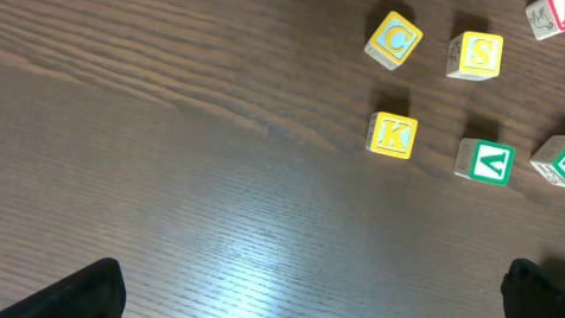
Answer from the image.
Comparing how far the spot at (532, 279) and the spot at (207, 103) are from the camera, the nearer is the spot at (532, 279).
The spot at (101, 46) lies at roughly 322mm from the camera.
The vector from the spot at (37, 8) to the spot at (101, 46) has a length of 61mm.
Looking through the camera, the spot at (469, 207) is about 309mm away.
